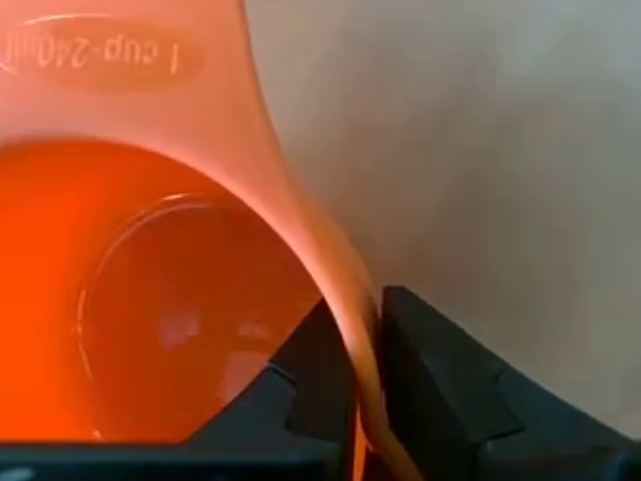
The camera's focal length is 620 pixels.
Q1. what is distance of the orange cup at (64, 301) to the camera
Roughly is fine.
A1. The orange cup at (64, 301) has a depth from the camera of 12 cm.

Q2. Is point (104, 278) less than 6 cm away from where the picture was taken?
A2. No

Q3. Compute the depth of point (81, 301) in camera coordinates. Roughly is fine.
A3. Relative to the camera, point (81, 301) sits at a depth of 13 cm.

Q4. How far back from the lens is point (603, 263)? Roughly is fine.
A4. The z-distance from the camera to point (603, 263) is 12 cm.

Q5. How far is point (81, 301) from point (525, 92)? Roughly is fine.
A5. A string stretched from point (81, 301) to point (525, 92) would measure 10 cm.

